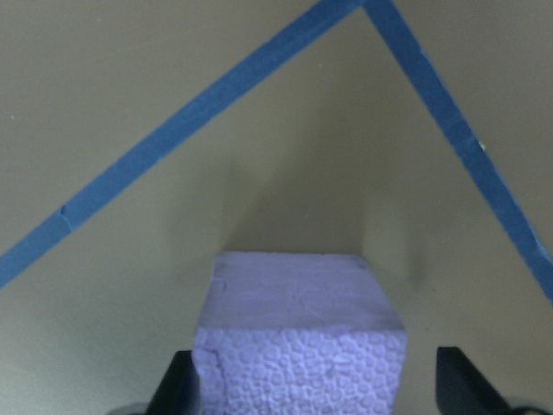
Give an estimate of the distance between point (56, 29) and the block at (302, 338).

It's about 13.6 centimetres.

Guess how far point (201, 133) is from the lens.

Estimated at 16.4 centimetres.

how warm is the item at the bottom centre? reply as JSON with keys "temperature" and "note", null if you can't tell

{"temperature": null, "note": "can't tell temperature from a photo"}

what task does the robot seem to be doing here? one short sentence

The gripper seems to be picking up or placing a light purple block.

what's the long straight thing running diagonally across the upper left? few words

a strip of blue tape

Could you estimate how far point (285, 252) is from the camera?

17.6 centimetres.

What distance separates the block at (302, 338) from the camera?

Somewhere near 11.8 centimetres.

